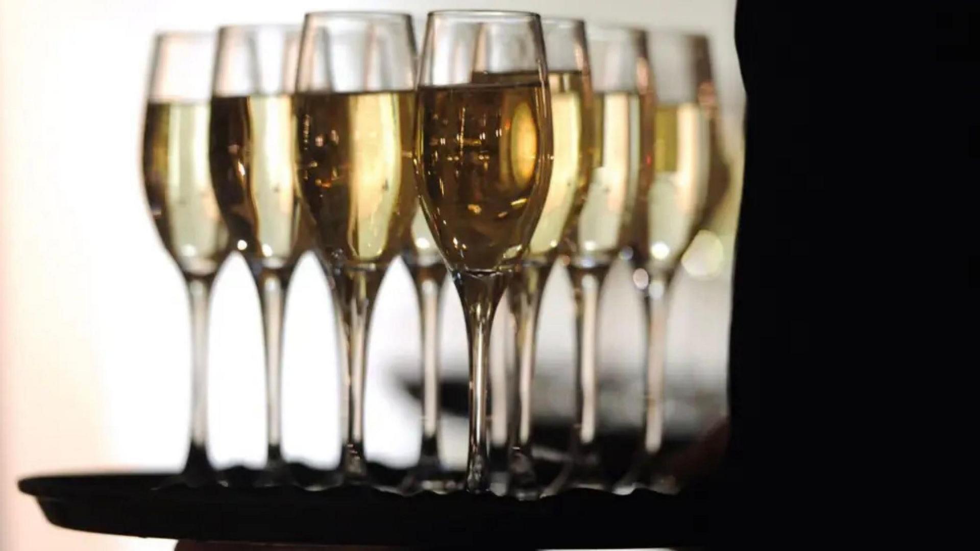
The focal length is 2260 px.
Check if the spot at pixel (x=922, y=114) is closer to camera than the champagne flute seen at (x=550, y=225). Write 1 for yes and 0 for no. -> 1
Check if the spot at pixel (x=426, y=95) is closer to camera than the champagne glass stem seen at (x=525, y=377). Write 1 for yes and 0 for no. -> 1
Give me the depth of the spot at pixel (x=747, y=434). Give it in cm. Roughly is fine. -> approximately 82 cm
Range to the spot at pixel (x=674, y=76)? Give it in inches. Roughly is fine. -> approximately 47 in
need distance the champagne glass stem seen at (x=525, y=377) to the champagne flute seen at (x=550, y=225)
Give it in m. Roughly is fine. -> approximately 0.08 m
